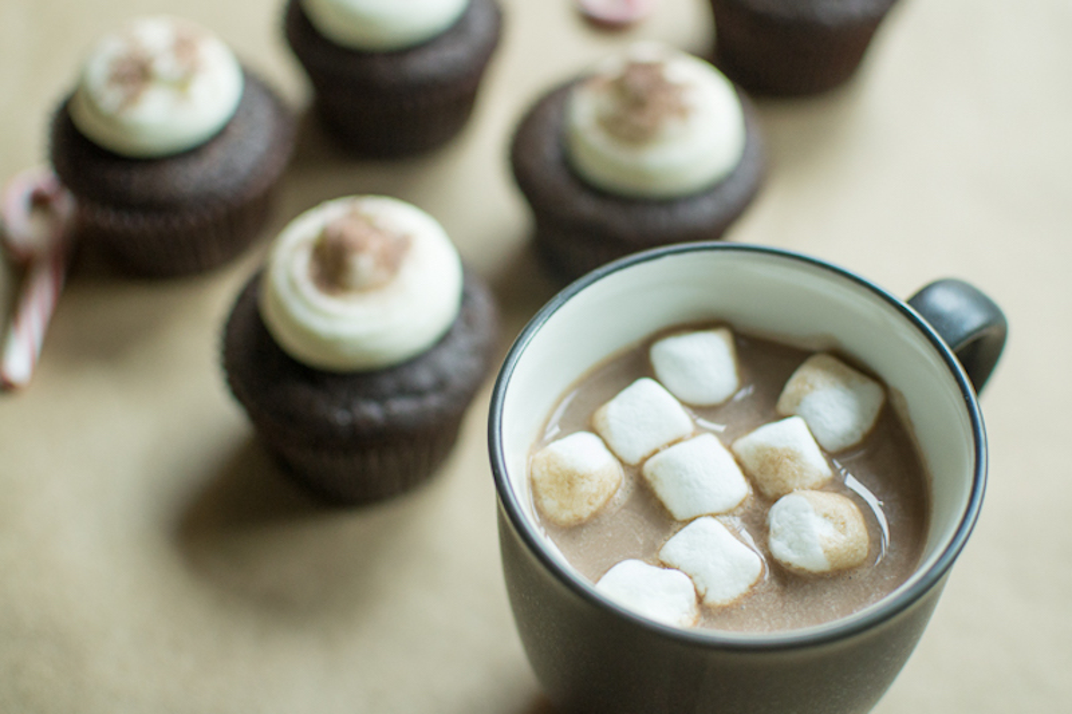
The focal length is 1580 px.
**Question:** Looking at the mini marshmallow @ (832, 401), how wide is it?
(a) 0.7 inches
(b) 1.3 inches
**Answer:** a

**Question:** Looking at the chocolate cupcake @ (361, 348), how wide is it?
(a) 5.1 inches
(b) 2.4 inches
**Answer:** b

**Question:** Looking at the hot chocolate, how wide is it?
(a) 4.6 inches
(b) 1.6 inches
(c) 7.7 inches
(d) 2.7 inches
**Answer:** d

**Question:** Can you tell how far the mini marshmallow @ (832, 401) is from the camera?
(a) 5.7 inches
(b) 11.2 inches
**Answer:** b

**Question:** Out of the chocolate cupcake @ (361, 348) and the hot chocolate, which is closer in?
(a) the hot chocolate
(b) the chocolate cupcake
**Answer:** a

